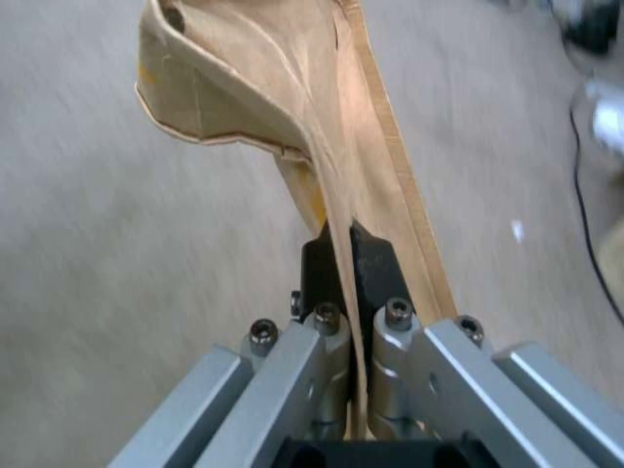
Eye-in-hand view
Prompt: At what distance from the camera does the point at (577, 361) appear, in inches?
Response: It's about 21.1 in away.

